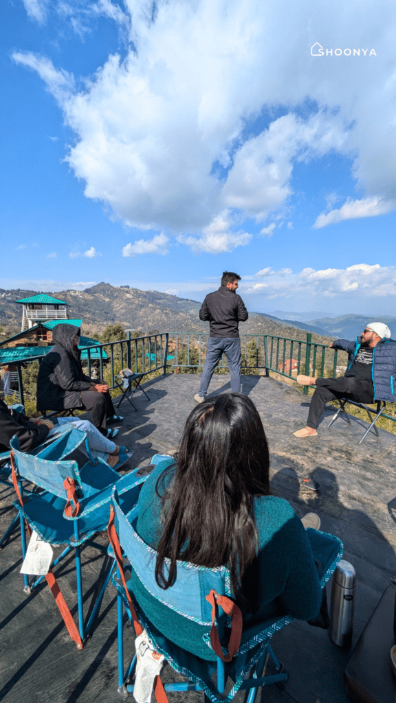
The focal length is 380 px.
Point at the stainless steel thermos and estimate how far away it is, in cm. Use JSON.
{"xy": [342, 605], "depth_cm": 128.1}
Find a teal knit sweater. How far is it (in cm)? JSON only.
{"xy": [260, 583], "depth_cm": 85.6}
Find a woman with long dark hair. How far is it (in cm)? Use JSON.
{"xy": [225, 522], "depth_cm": 84.7}
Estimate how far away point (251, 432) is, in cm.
90.6
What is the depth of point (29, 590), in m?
1.459
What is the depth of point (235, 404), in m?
0.905
